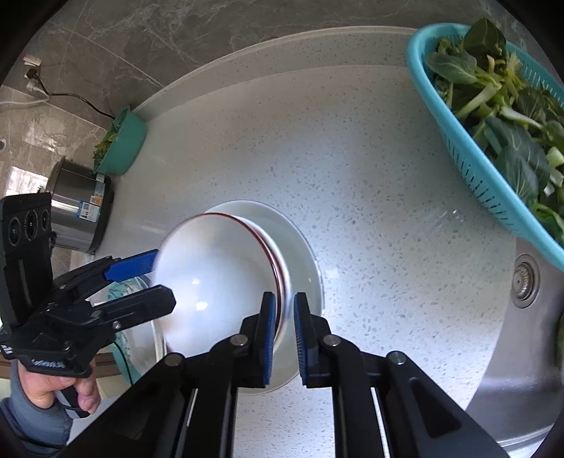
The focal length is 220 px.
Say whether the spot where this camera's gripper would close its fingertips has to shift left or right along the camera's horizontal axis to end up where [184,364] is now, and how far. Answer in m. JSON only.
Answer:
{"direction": "left", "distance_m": 0.037}

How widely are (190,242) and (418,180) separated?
0.212 metres

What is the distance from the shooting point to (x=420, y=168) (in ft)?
0.566

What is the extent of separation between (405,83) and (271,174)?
0.220m

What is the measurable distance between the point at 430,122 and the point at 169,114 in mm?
523

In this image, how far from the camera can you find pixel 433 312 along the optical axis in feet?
0.493

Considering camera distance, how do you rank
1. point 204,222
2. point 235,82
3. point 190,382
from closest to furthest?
point 190,382, point 204,222, point 235,82

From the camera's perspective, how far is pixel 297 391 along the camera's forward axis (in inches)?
7.37

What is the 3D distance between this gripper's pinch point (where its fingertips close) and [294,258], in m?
0.029

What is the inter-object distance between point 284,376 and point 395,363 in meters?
0.088

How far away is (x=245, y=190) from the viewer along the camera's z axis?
0.831ft

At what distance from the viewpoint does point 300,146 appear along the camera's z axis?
0.232 metres

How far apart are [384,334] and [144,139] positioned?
619 millimetres

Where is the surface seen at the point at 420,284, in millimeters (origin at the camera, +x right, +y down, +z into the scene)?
(124, 36, 160)

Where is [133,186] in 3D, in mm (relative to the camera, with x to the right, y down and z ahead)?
(-340, -132, 402)

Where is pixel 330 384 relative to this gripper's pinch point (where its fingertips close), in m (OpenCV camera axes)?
(0.017, 0.014, -0.065)

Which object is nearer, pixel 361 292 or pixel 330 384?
pixel 330 384

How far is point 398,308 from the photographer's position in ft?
0.542

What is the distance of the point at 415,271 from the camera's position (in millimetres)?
164

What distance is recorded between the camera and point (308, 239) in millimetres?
210

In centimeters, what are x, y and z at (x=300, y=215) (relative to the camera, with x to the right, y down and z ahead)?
(2.0, -2.9, 21.8)

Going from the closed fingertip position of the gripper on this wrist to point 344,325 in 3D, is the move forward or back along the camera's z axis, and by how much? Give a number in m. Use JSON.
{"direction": "forward", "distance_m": 0.053}

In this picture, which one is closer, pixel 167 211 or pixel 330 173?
pixel 330 173

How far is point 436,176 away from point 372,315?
0.490 ft

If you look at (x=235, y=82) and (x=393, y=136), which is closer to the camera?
(x=393, y=136)

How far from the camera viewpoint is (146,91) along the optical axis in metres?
0.341

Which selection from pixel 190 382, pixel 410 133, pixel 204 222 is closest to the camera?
pixel 190 382
